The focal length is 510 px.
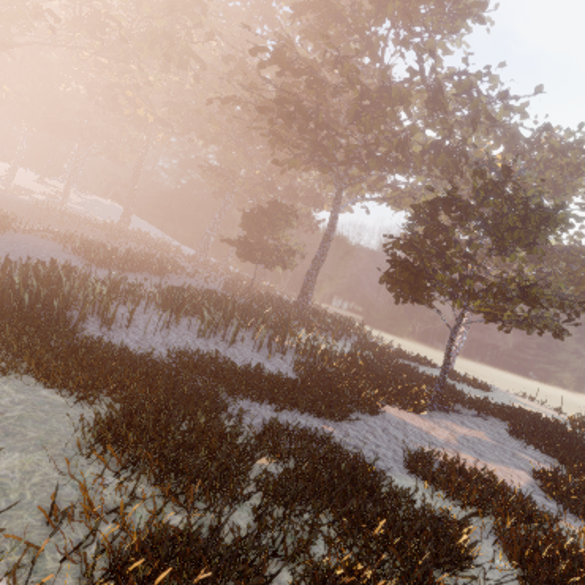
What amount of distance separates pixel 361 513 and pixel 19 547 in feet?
15.9

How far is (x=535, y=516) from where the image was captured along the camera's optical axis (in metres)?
9.99

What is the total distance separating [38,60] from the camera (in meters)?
49.8

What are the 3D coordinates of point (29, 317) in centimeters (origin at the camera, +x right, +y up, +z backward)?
(-709, -58, -1391)

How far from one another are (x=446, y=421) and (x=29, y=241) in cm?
2861

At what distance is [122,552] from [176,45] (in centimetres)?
3923

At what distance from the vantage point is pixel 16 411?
838 centimetres

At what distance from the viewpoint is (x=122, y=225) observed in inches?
2364

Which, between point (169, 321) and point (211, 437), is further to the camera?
point (169, 321)

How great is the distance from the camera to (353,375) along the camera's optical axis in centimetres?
1935

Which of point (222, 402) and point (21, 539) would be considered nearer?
point (21, 539)

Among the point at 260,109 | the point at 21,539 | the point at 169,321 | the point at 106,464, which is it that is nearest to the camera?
the point at 21,539

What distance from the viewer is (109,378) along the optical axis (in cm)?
1030

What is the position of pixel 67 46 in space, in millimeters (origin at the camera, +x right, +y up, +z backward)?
(-17478, 19213, -37807)

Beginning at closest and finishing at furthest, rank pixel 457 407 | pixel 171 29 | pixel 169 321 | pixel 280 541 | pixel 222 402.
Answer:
pixel 280 541 → pixel 222 402 → pixel 169 321 → pixel 457 407 → pixel 171 29

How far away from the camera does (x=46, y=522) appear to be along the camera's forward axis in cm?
582

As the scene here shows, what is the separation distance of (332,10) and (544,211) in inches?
895

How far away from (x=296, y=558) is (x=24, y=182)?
262 ft

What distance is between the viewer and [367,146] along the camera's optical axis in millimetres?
28261

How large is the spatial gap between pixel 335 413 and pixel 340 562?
6812mm

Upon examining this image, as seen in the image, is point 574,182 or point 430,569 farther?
point 574,182

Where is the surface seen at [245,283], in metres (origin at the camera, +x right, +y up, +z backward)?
(-4.32, 1.06, -47.67)

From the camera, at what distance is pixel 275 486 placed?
7.81 m
